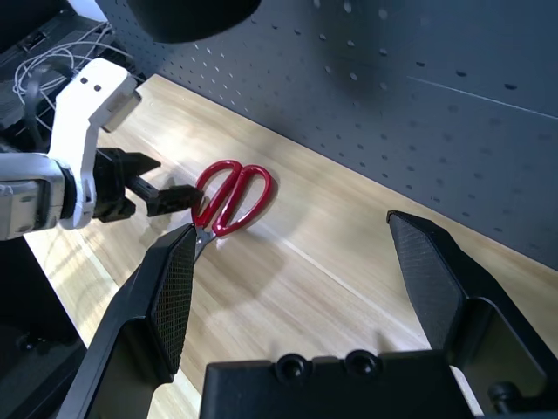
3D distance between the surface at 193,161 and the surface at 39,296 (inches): 23
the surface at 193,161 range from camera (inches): 15
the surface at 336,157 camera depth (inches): 13
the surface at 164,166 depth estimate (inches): 16
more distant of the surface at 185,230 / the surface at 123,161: surface at 123,161
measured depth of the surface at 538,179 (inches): 8
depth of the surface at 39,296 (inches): 29
